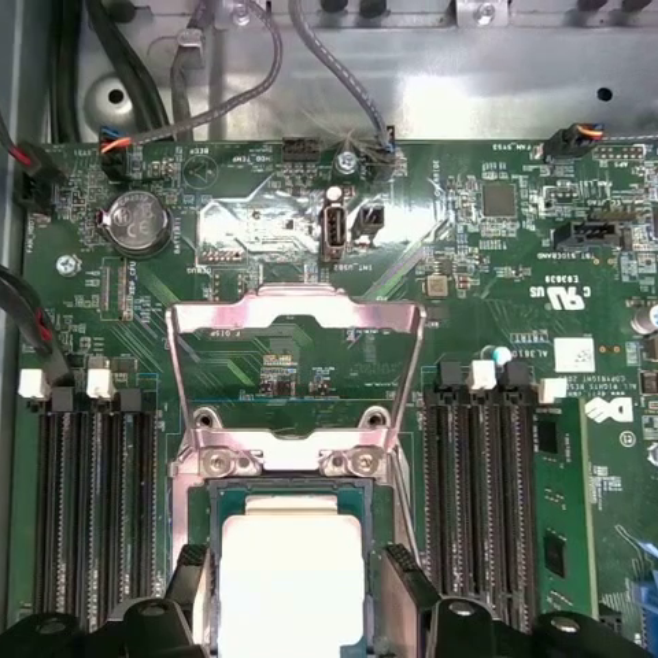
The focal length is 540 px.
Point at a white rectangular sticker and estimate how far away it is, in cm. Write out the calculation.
Pixel: (575, 352)
Endpoints: (554, 355), (594, 355)
Apparent size = 594 − 554 = 40 px
Actual size ≈ 1.3 cm
Depth = focal length × actual size ÷ apparent size = 540 × 1.3 ÷ 40 = 17.6 cm
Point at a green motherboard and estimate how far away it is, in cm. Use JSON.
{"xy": [535, 261], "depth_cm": 18.2}
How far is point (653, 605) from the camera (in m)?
0.163
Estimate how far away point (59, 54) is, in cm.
20.7
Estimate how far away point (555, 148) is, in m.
0.181
